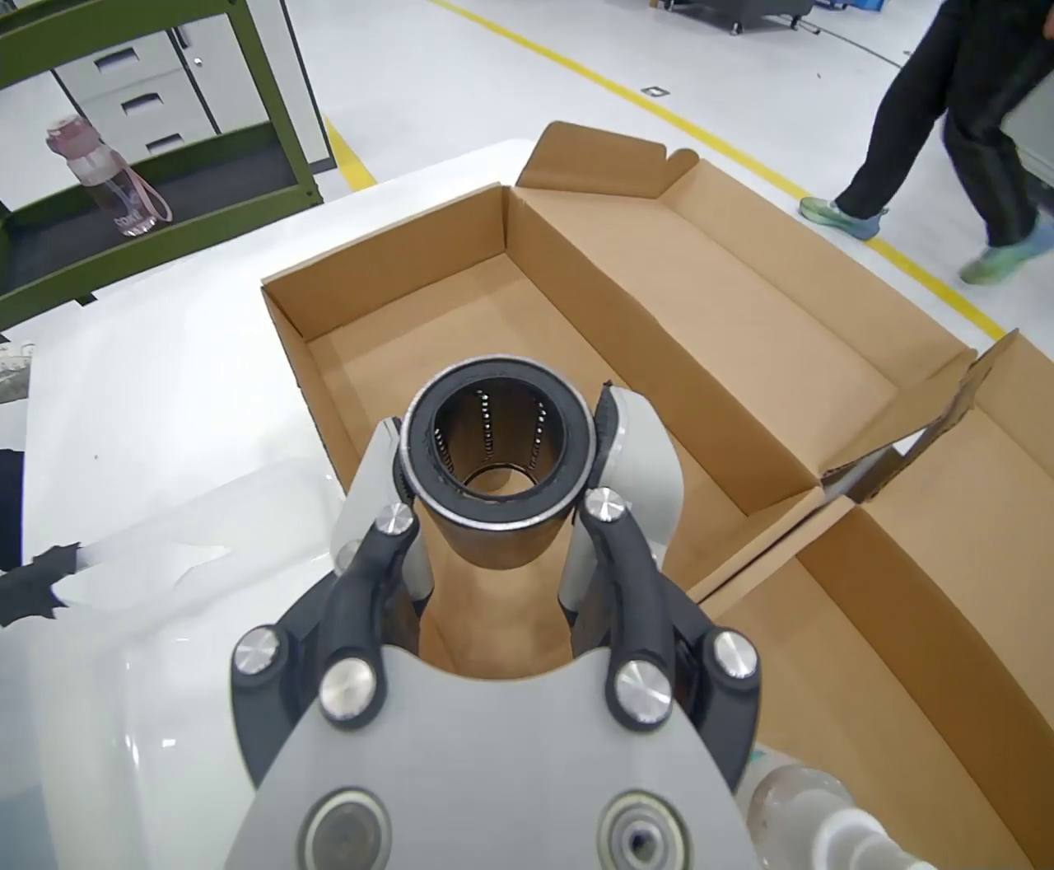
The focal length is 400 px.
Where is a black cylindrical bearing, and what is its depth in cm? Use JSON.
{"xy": [502, 529], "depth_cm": 9.6}
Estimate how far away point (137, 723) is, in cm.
20.6
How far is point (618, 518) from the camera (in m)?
0.086
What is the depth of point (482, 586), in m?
0.236
